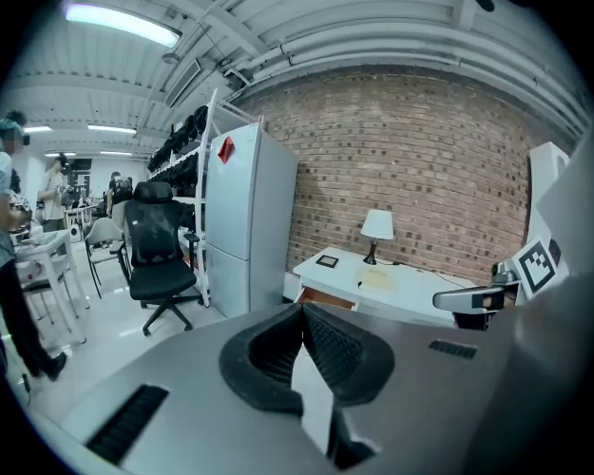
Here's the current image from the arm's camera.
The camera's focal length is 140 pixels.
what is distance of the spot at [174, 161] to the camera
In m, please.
1.326 m.

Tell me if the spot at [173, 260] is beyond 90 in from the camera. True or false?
False.

